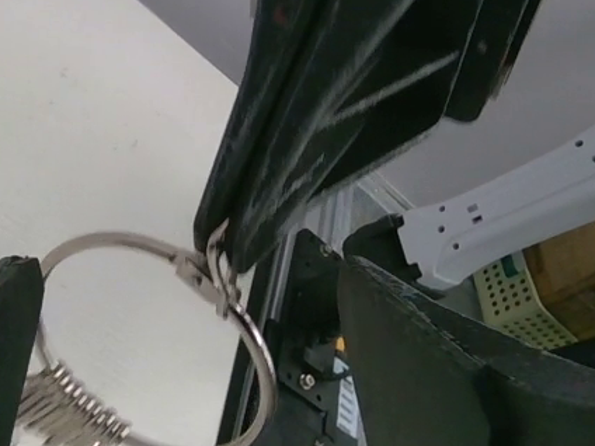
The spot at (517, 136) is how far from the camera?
About 82.6 cm.
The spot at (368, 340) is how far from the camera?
About 12.8 cm.
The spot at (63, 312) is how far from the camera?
About 43.5 cm.
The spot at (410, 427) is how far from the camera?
About 10.5 cm.
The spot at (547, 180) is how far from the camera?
About 49.0 cm.
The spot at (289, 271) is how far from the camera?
About 65.7 cm.
